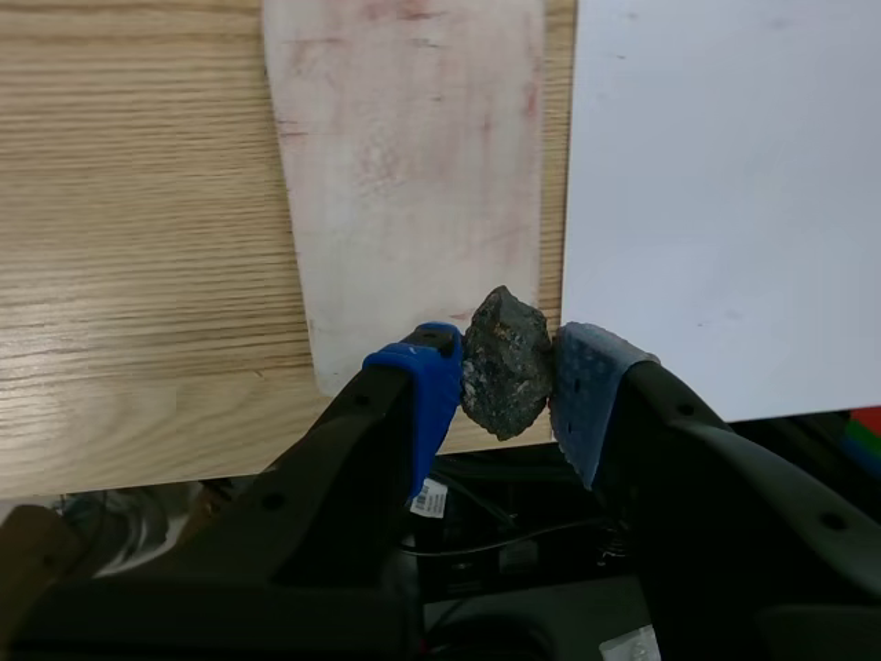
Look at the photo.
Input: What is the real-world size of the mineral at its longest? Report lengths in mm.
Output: 38
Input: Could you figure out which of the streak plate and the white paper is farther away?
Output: white paper
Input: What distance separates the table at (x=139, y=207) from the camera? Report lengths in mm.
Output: 130
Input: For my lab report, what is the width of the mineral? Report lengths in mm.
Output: 22
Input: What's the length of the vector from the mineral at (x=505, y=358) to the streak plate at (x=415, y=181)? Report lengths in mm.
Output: 47
